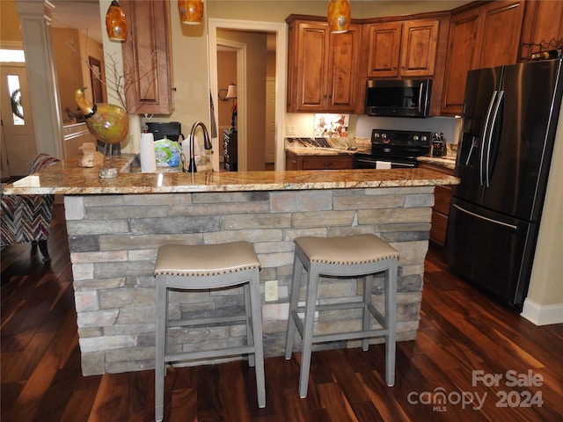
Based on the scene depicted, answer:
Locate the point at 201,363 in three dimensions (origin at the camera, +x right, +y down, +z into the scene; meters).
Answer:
(-0.44, 0.84, 2.15)

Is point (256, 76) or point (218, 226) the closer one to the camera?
point (218, 226)

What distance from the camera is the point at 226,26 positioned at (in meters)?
4.46

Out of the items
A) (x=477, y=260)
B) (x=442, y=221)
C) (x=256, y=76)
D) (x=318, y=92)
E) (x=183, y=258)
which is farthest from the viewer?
(x=256, y=76)

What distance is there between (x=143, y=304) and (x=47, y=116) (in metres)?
4.34

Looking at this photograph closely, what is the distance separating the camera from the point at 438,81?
4.14 meters

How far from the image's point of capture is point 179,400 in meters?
1.89

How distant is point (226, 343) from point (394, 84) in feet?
11.2

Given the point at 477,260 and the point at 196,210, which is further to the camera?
the point at 477,260

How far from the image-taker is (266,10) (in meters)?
4.51

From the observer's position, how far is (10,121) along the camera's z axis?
692cm

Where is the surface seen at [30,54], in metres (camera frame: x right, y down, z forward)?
(-3.18, -1.99, 4.96)

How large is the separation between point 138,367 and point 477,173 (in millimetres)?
2730

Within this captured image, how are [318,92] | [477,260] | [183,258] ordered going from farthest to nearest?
[318,92] → [477,260] → [183,258]

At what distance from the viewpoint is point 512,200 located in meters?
2.75

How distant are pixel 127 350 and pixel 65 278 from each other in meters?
1.55

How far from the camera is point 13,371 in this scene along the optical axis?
82.3 inches

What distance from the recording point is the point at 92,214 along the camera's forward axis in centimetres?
187

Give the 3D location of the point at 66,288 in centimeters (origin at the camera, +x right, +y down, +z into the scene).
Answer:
(-168, 61, 306)

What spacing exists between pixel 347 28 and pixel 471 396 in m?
2.00

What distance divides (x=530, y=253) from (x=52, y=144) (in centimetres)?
560

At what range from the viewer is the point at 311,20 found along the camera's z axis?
171 inches

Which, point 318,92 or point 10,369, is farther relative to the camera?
point 318,92
